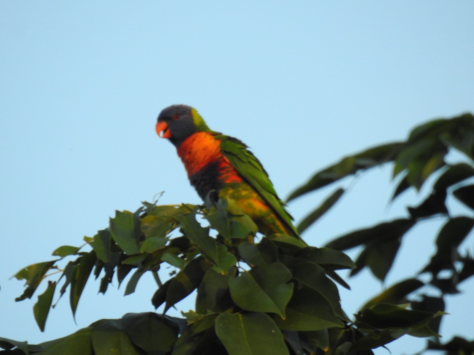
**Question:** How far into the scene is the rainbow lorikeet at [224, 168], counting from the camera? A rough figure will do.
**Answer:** I'd say 32 inches.

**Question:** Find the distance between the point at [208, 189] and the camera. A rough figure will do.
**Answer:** Approximately 32 inches.

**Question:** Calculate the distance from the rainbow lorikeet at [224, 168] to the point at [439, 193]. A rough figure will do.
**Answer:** Looks like 13 inches.

